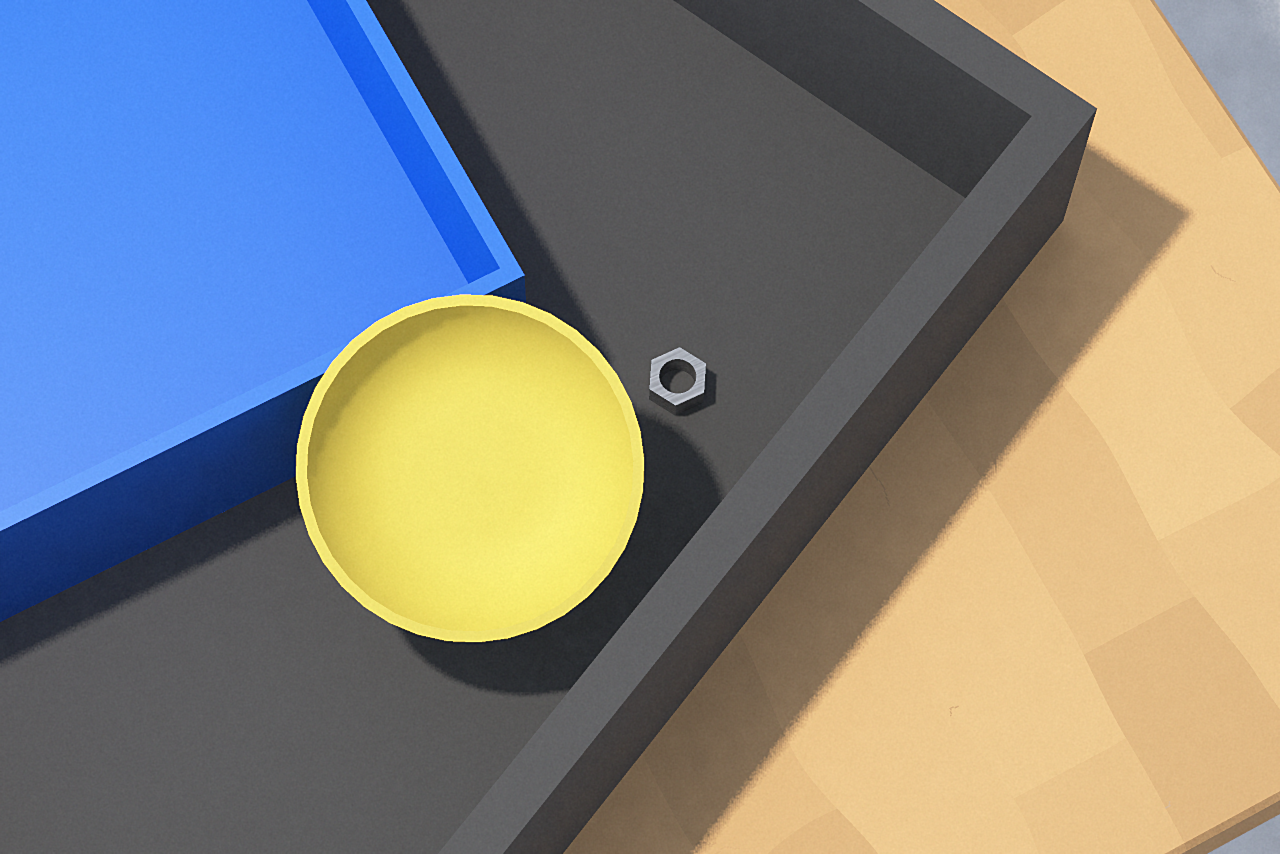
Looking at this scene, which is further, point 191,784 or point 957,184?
point 957,184

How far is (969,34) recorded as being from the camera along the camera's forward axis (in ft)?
3.075

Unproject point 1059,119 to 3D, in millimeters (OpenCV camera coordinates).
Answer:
(118, -87, 928)

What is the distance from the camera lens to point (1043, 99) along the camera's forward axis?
930 mm

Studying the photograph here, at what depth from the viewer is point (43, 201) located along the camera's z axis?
0.992 m

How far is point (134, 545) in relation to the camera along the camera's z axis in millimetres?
947

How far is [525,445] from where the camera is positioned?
3.030 feet

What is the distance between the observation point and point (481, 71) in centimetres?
101.2

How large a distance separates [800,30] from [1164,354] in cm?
14.5

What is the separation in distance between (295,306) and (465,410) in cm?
8.4

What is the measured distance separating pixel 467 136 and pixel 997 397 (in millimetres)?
180

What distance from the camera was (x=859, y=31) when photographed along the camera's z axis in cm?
95.6

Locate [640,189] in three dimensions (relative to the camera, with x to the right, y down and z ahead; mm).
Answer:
(0, -72, 998)

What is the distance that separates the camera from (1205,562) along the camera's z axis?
3.147 feet

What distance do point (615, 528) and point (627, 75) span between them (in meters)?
0.171

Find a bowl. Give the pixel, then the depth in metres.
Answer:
[470, 468], 0.923 metres

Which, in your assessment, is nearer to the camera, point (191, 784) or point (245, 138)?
point (191, 784)
